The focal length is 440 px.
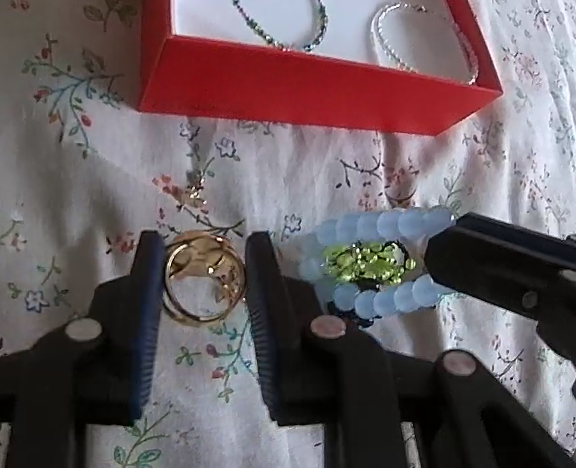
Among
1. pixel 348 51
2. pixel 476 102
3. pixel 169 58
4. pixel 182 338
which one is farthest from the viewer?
pixel 476 102

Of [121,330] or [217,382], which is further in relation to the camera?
[217,382]

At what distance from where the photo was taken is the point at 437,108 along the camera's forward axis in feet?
0.712

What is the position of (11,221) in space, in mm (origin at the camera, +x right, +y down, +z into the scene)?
(-106, -1, 148)

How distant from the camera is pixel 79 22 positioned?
165mm

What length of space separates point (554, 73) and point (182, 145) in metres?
0.365

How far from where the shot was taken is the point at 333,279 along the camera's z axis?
0.174m

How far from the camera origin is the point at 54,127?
0.156 metres

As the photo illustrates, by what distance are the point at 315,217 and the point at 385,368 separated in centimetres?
13.9

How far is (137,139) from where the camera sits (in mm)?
174

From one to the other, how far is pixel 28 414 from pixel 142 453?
109 millimetres

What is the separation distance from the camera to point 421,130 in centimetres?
24.5

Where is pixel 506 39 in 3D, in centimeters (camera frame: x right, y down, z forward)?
(20.0, -15.3, 32.5)

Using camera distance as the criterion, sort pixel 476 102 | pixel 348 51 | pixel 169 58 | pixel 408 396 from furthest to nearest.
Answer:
pixel 476 102
pixel 348 51
pixel 169 58
pixel 408 396

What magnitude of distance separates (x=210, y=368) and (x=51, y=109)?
0.125 metres

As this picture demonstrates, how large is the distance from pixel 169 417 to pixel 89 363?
0.095 m

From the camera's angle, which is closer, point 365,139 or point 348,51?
point 348,51

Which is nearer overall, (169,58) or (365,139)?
(169,58)

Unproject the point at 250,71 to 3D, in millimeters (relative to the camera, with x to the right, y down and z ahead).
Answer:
(-13, -61, 158)

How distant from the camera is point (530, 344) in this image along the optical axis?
0.859 ft

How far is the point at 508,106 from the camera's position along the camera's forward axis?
0.289 metres

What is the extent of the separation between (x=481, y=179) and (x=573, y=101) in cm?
20.5

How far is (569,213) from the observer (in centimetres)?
31.3
